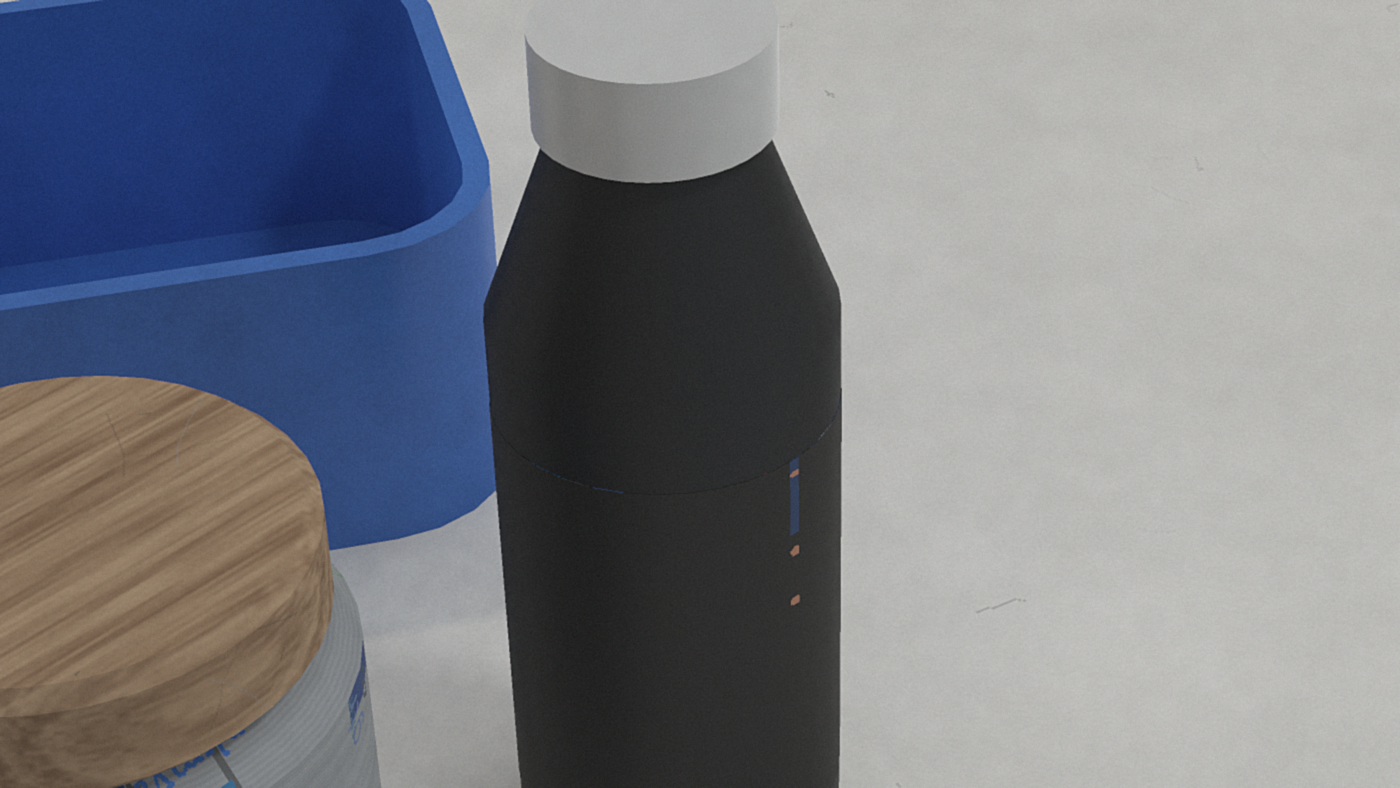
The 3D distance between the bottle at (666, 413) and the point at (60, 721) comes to 88 mm.
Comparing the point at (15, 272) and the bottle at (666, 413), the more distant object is the point at (15, 272).
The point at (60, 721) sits 283 mm from the camera.
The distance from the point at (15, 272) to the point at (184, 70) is 51 mm.
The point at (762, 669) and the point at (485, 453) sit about 116 mm from each other.
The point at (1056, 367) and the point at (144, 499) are 232 mm apart.
